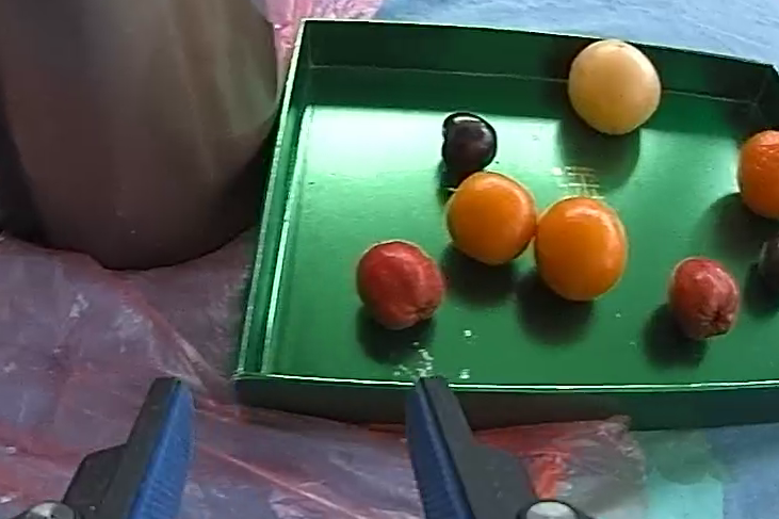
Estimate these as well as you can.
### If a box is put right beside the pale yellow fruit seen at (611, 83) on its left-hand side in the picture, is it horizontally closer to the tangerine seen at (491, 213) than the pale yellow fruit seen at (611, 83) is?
Yes.

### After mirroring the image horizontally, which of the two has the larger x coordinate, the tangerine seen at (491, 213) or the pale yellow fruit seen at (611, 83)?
The tangerine.

